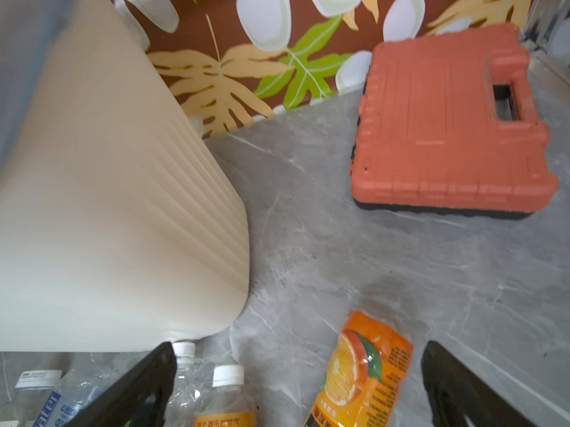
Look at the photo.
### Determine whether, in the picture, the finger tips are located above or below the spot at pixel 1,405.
above

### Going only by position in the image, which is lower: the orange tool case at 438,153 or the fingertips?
the fingertips

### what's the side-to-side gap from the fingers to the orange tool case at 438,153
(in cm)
right: 15.5cm

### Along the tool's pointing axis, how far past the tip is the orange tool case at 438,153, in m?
0.209m

